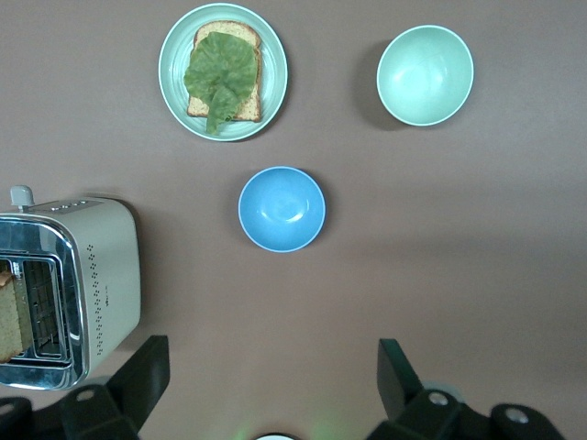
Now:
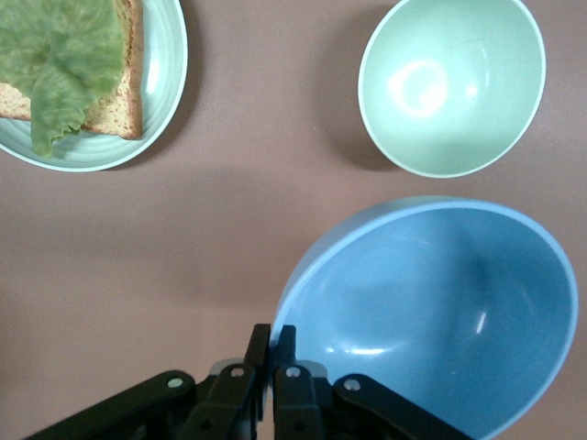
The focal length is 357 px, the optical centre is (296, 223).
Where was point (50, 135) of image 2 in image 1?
[217, 121]
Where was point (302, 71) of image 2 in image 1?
[345, 79]
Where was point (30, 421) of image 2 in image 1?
[189, 304]
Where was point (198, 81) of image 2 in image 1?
[289, 88]
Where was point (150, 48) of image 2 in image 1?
[265, 73]
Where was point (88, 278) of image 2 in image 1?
[226, 207]
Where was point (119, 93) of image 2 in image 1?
[252, 97]
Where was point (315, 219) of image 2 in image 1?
[357, 162]
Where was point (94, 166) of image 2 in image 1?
[237, 137]
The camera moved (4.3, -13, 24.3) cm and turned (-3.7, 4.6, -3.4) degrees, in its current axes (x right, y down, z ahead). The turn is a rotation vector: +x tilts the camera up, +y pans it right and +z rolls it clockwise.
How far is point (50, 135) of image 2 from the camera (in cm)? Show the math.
Same point in image 1: (217, 121)
Lens distortion: small
With the camera's turn undone = (217, 121) rotated by (3.7, -4.6, 3.4) degrees = (191, 87)
Shift in x = 191 - 50 = 141 px
Pixels from centre = 191 - 296 = -105 px
Depth = (focal length · move right - pixels from centre · move ahead) / shift = (357 · 4.3 - (-105) · 24.3) / 141 = (1535.1 - (-2551.5)) / 141 = 4086.6 / 141 = 29.0 cm
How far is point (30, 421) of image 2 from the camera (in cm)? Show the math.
Same point in image 1: (189, 304)
Lens distortion: small
With the camera's turn undone = (189, 304) rotated by (3.7, -4.6, 3.4) degrees = (154, 275)
Shift in y = 275 - 421 = -146 px
Pixels from centre = 275 - 223 = 52 px
Depth = (focal length · move down - pixels from centre · move ahead) / shift = (357 · (-13) - 52 · 24.3) / (-146) = (-4641 - 1263.6) / (-146) = -5904.6 / (-146) = 40.4 cm
